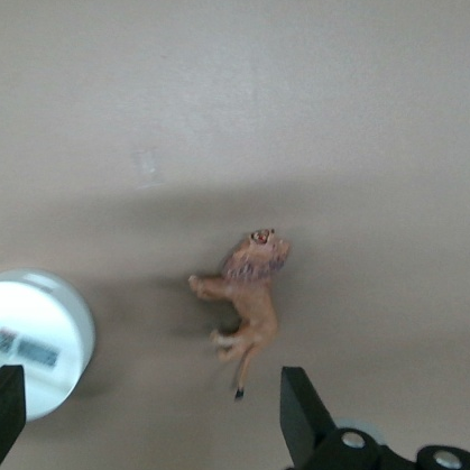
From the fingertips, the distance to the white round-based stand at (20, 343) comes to 22.6 cm.
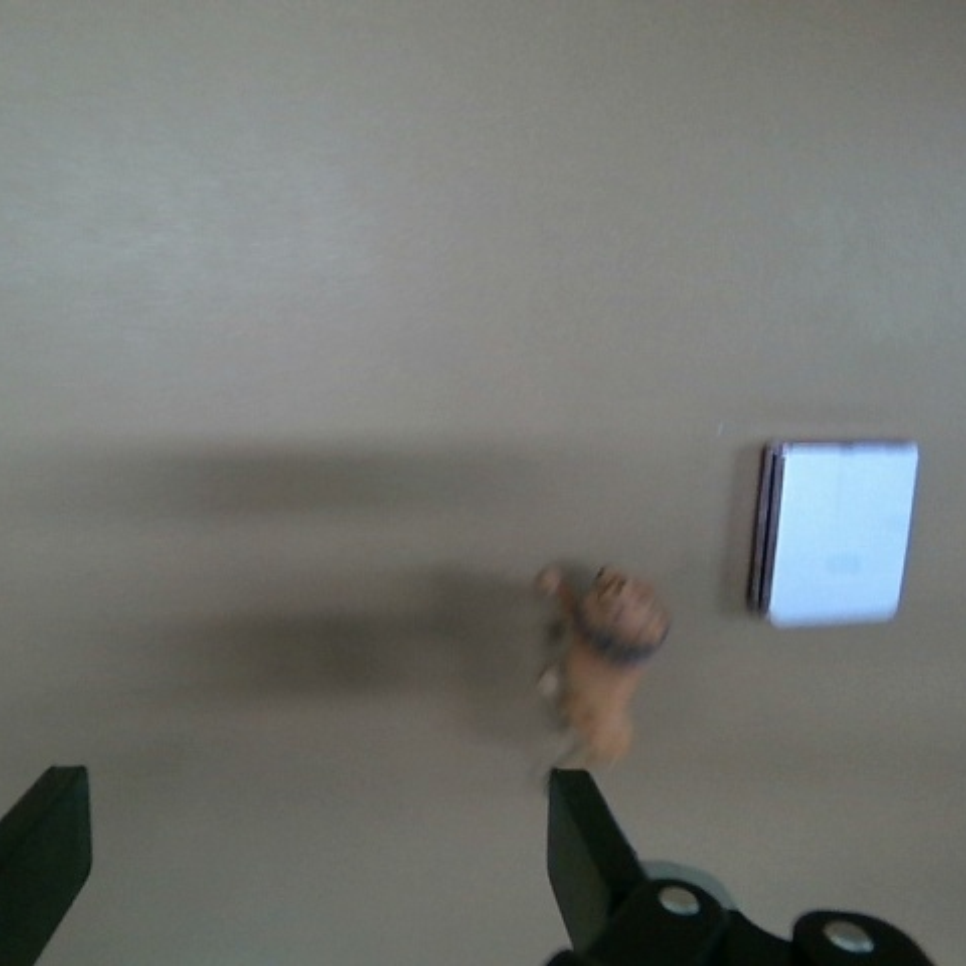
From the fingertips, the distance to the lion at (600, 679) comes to 20.1 cm.
